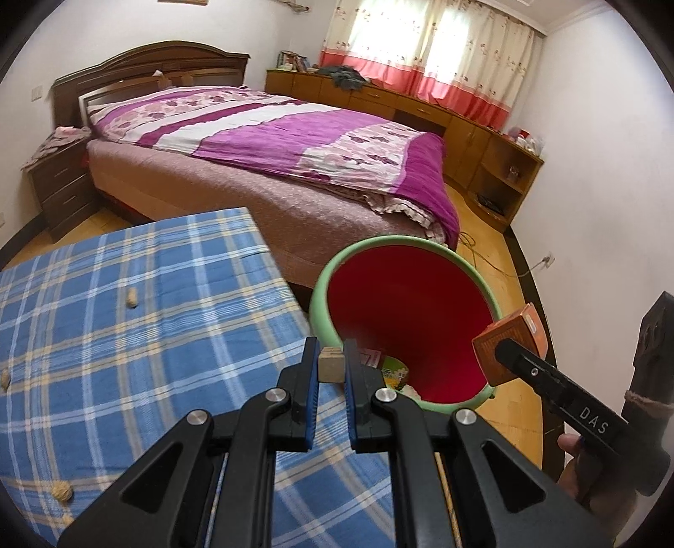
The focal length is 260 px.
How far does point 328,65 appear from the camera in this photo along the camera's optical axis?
2.387 metres

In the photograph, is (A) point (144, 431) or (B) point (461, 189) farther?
(B) point (461, 189)

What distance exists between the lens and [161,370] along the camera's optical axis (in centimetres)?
18.5

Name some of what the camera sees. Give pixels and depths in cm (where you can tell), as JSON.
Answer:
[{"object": "waste bin", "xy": [337, 269], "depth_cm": 29.5}, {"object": "purple quilt", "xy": [294, 138]}]

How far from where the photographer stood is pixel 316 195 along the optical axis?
0.672 m

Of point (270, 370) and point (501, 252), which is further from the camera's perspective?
point (501, 252)

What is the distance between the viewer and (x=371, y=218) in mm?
639

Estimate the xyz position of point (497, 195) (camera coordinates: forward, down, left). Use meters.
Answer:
(2.091, -0.817, -1.607)

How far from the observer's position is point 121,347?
184 mm

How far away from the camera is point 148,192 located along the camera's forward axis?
0.821 meters

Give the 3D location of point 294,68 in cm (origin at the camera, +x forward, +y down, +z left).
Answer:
(247.1, -267.2, 50.8)

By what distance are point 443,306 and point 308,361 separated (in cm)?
32.5

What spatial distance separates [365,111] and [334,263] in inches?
112.29

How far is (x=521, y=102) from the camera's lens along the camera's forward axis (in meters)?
1.867

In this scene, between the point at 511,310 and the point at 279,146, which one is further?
the point at 511,310

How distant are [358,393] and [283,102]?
220.0 centimetres

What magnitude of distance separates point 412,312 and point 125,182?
1.281 meters

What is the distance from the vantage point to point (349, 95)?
238.4 centimetres
